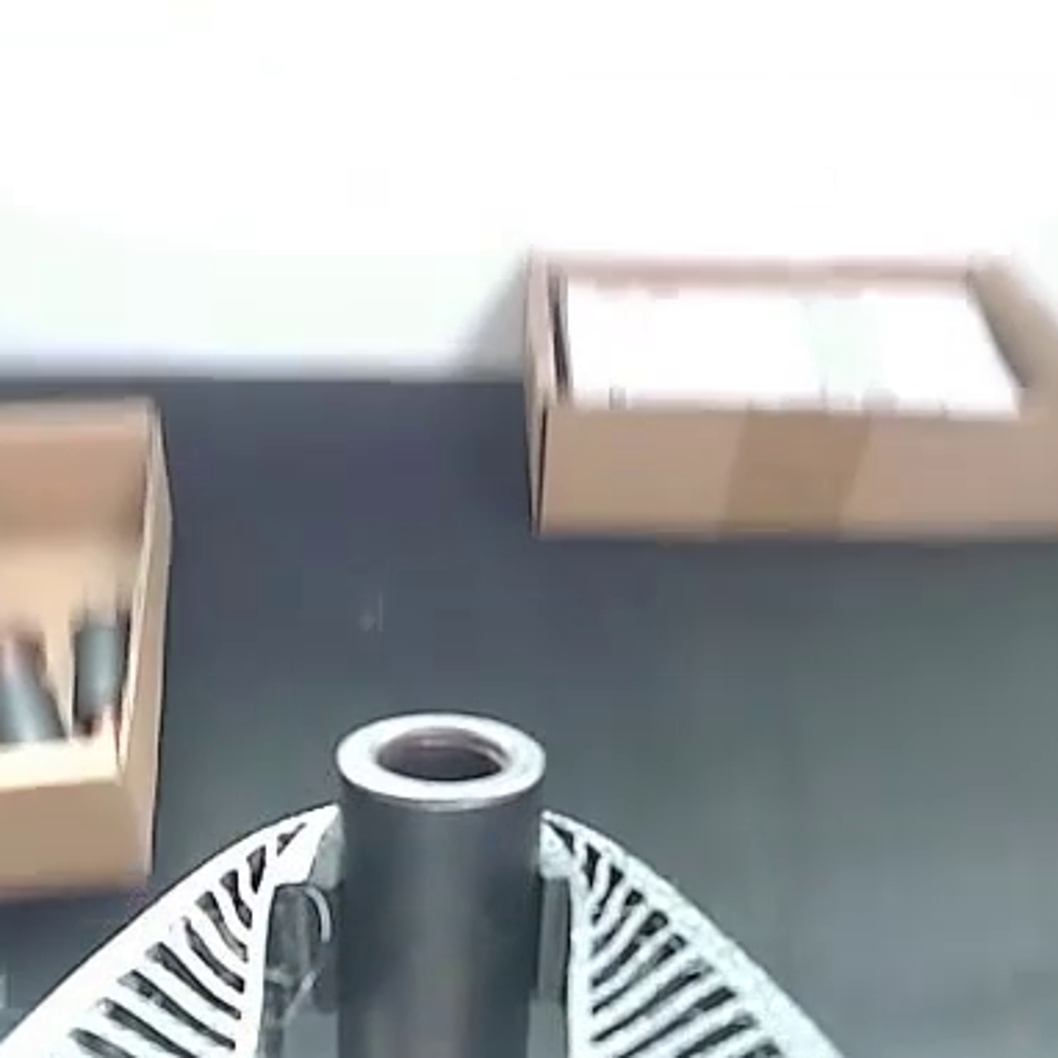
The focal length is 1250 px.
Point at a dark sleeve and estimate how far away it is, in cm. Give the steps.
Position in the image: (430, 923)
Edges: (337, 923), (539, 926)
Apparent span = sqrt((539 - 337)^2 + (926 - 923)^2) = 202 px
Physical span: about 2.0 cm
Distance = focal length * physical span / apparent span = 1250 * 2.0 / 202 = 12.4 cm
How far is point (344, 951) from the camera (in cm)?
12.4
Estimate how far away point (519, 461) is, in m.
0.461
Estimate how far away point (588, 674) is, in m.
0.371
